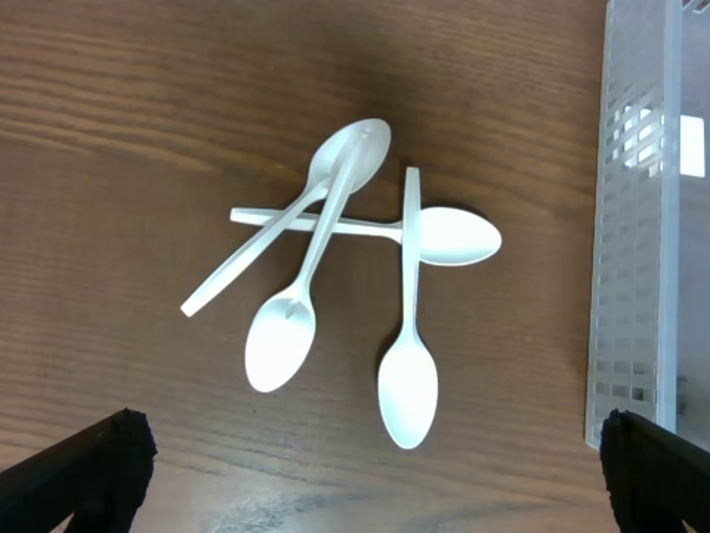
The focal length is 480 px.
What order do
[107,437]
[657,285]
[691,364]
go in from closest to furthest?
[107,437], [657,285], [691,364]

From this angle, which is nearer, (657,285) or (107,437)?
(107,437)

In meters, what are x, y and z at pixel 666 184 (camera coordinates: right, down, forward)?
(0.157, -0.041, 0.236)

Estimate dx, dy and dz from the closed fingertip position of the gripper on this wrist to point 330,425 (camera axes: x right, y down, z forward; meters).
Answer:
(-0.017, 0.061, 0.192)

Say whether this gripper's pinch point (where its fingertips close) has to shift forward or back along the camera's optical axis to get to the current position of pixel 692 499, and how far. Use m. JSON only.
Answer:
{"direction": "back", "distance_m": 0.028}

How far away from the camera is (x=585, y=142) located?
32.9 centimetres

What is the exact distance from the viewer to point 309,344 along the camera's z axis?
288mm

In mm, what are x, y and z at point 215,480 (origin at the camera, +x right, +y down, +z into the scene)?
(-80, 123, 278)

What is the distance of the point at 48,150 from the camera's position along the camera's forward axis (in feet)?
0.991

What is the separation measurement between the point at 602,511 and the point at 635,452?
0.858 ft

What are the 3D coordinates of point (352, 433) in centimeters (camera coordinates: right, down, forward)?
(-0.1, 10.0, 28.7)

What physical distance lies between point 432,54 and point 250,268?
0.193 metres

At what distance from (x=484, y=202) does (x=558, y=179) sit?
0.184 feet

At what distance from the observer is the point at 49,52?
312 mm

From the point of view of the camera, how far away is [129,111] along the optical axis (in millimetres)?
310

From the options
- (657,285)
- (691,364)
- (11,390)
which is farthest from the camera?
(691,364)

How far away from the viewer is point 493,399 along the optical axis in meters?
0.296

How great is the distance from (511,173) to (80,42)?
29.5 centimetres

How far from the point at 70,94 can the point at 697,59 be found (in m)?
0.437

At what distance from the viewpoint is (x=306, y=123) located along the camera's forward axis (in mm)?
316

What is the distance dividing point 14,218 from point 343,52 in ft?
0.762

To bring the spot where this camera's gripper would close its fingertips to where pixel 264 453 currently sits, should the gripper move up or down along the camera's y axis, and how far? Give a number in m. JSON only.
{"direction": "down", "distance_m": 0.076}

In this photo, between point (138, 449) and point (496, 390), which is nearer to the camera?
point (138, 449)

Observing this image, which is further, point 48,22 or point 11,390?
point 48,22

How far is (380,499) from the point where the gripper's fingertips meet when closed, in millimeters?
214

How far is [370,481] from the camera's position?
283 mm

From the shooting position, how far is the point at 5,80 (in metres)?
0.308
